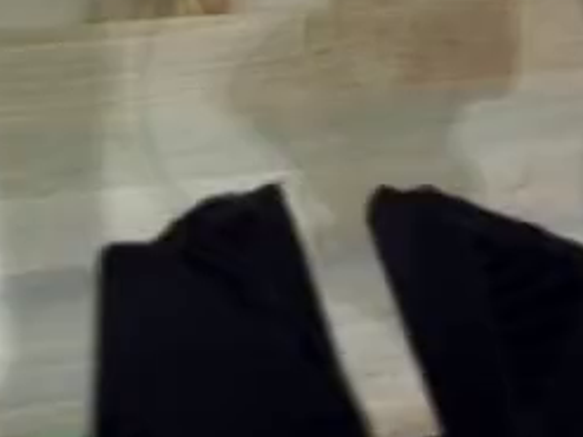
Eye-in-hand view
What is the depth separation between pixel [74, 57] and pixel [284, 142], the farther of the two, in inches? Leave out the unit. 2.9
Pixel [341, 298] is how far from the camera, in inches? Leave out the unit. 21.6
depth from camera for pixel [350, 124]
Report lengths in inches. Leave out the unit. 19.2
How far into the scene is pixel [570, 43], counting from the camera, in inches? Leave out the unit. 20.5
Camera-to-pixel [182, 34] range, in inches? Leave out the unit. 16.5
What's the spatial distance between pixel [258, 128] and pixel [570, 43], in inches? Leave out the unit. 7.5
i need the depth for pixel [258, 128]
Report lengths in inches. Leave out the unit. 18.3
